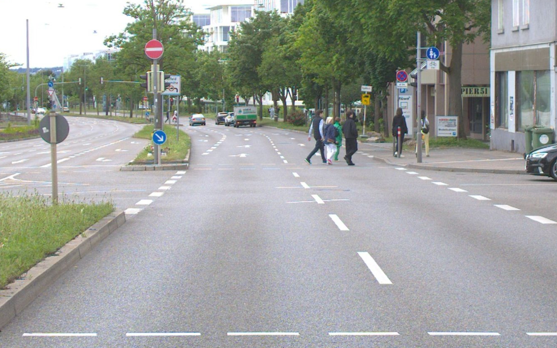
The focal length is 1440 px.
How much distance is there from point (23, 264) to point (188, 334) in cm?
272

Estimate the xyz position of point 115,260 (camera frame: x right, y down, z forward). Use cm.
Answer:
(-169, 89, 1486)

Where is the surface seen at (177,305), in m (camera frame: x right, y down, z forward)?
(-0.81, 1.05, 11.60)

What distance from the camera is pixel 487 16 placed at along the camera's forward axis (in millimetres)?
61738

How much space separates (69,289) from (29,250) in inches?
28.8

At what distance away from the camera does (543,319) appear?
11153 millimetres

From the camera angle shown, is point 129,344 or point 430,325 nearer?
point 129,344

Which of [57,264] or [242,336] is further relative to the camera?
[57,264]

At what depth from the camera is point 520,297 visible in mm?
12400

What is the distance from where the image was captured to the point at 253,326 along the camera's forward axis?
10489 mm

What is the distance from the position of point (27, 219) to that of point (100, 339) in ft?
24.0

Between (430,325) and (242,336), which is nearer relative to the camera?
(242,336)

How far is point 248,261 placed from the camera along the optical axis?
1498cm

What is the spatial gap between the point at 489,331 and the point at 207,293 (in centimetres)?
292

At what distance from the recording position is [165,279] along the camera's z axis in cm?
1341

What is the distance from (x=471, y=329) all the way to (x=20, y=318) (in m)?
3.29

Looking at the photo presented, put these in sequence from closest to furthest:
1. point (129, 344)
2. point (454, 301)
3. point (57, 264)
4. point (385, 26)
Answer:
point (129, 344)
point (454, 301)
point (57, 264)
point (385, 26)

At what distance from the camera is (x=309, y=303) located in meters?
11.8

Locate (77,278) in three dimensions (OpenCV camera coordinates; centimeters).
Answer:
(-186, 96, 1334)

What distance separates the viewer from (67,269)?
1322 cm

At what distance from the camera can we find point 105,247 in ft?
52.3

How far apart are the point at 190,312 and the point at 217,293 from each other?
132 centimetres

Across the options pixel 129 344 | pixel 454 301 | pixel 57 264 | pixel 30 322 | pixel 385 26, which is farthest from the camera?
pixel 385 26
